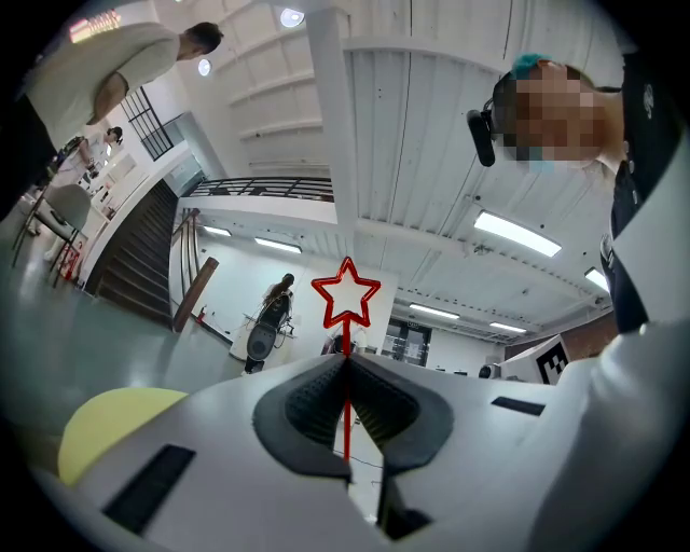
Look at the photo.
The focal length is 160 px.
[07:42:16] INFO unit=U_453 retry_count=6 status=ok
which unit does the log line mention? unit U_453
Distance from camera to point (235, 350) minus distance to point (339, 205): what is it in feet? 1.2 ft
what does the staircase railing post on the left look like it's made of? it looks like it's made of brown wood.
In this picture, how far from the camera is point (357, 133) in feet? 4.1 ft
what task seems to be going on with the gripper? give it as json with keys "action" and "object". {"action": "holding up", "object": "red star on a thin stick"}
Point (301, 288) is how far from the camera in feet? 10.5 ft
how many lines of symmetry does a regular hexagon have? a regular hexagon has six lines of symmetry.
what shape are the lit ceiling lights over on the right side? they're long, thin rectangles.
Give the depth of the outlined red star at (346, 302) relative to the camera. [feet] 9.8 ft
